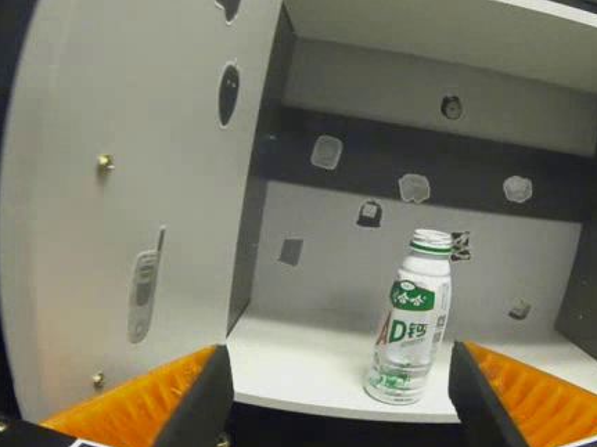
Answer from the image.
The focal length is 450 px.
**Could you estimate how far pixel (29, 128) is from the camera?
A) 0.103 m
B) 0.061 m
C) 0.036 m
D) 0.021 m**
A

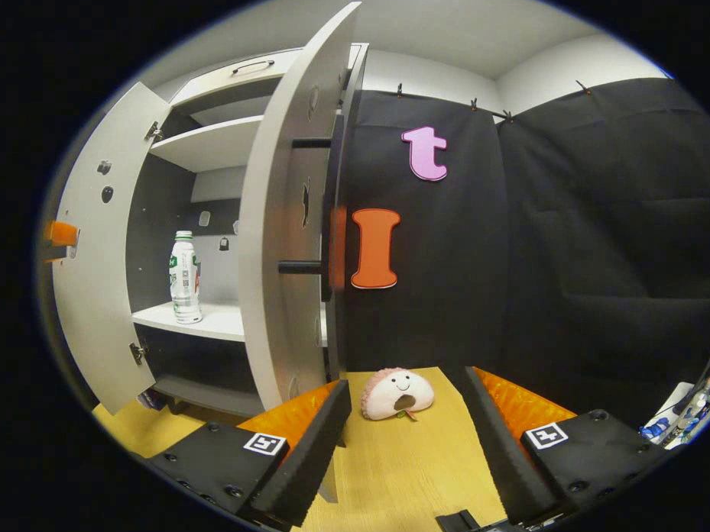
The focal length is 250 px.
**Could you estimate how far pixel (387, 140) is from the camera?
A) 1.349 m
B) 2.209 m
C) 0.503 m
D) 0.824 m**
D

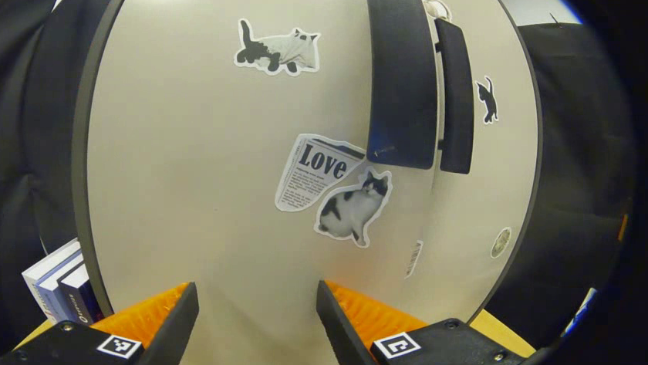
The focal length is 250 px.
**Could you estimate how far pixel (160, 9) is from the camera?
A) 0.028 m
B) 0.114 m
C) 0.056 m**
B

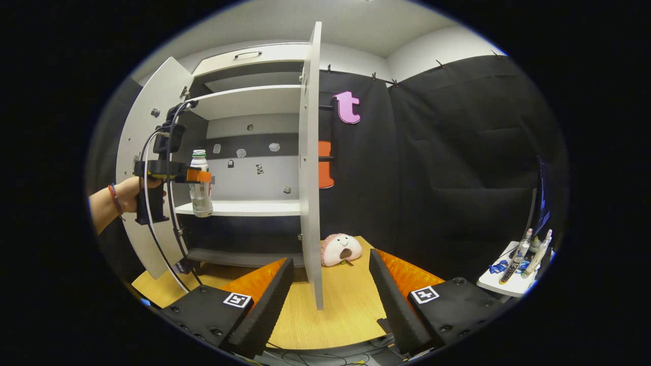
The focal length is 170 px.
**Could you estimate how far pixel (228, 229) is from the camera?
A) 1.066 m
B) 0.530 m
C) 0.752 m**
C

